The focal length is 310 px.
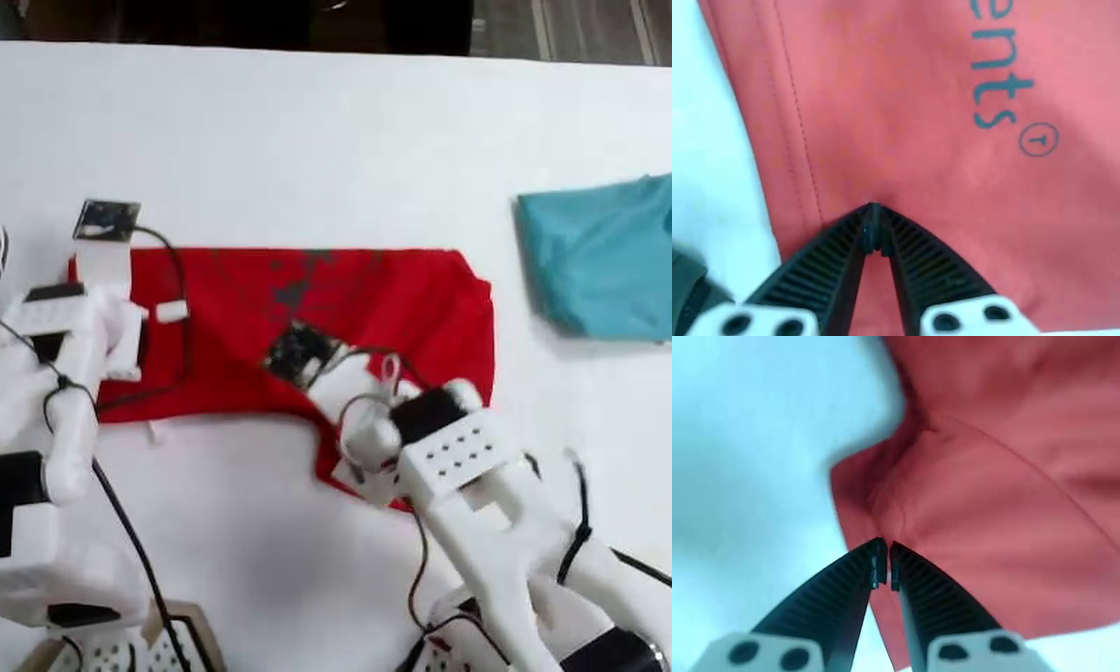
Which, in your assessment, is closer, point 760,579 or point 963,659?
point 963,659

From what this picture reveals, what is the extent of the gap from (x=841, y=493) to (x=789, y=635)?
0.231 ft

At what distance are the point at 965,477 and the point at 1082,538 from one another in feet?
0.22

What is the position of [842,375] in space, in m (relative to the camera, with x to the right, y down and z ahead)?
(-0.025, -0.053, 0.130)

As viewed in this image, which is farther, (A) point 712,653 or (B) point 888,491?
(B) point 888,491

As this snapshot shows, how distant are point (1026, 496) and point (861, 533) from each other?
0.257 feet

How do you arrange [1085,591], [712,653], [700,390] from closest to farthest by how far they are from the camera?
[712,653] → [700,390] → [1085,591]

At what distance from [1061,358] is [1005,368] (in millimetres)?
24

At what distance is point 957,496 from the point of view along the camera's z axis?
144 millimetres

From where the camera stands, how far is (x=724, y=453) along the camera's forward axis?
0.448ft

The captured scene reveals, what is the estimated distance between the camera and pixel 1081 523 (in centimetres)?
15.4

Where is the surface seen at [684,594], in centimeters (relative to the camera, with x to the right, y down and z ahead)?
(-10.7, 4.4, 15.4)

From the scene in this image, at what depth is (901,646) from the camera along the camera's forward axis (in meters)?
0.16

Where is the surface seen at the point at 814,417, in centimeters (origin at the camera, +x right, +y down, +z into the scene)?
(-3.8, -3.7, 13.4)

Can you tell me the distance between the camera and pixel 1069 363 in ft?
0.44

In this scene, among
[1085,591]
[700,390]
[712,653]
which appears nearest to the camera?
[712,653]

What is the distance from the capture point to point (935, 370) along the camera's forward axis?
0.13 m

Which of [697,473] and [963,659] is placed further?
[697,473]

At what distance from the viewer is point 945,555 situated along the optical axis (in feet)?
0.50

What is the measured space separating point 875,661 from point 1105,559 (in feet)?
0.43

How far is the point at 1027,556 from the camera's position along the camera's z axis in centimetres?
15.4

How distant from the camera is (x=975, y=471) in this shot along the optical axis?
0.14 m
